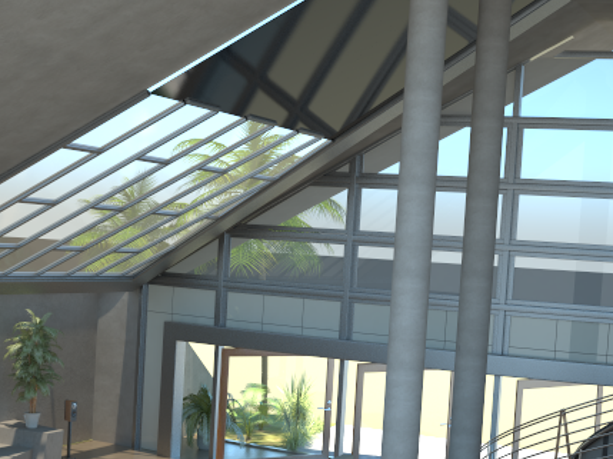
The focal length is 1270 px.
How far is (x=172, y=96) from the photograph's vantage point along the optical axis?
14.1 m

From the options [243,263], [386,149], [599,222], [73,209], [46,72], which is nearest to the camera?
[46,72]

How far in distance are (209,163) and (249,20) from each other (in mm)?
4202

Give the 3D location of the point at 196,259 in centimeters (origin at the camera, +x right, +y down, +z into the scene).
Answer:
(-184, 51, 2138)

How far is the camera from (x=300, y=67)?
1489 cm

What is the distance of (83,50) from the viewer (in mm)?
12205

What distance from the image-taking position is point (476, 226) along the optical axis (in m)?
14.6

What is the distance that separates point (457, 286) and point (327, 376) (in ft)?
12.1

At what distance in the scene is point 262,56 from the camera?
14056mm

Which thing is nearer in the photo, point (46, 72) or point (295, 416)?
point (46, 72)

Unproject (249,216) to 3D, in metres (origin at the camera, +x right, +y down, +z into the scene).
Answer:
(-0.92, -0.20, 20.67)

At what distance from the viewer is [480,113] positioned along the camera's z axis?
14678 millimetres

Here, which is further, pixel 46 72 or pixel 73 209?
pixel 73 209

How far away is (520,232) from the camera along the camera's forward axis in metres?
18.5

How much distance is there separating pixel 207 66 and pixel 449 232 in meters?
6.41

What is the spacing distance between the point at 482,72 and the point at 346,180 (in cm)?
537

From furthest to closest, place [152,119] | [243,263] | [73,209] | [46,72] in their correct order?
[243,263], [73,209], [152,119], [46,72]

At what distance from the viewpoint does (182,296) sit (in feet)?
70.6

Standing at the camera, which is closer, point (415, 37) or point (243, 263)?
point (415, 37)

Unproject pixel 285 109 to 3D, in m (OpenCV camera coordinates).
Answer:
(-0.26, -1.49, 16.12)

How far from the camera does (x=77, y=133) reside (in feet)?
46.2

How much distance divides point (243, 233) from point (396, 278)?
8395 mm

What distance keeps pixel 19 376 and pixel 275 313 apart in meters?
4.08
